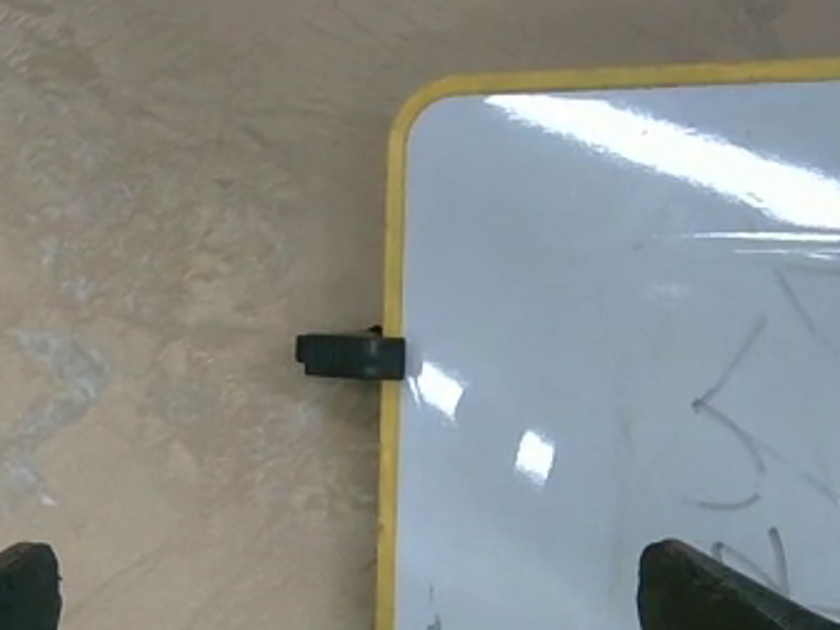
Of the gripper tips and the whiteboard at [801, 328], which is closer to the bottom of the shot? The gripper tips are closer to the bottom edge than the whiteboard at [801, 328].
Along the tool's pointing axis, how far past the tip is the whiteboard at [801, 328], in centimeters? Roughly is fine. 12 centimeters or so.
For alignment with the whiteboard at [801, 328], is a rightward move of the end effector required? Yes
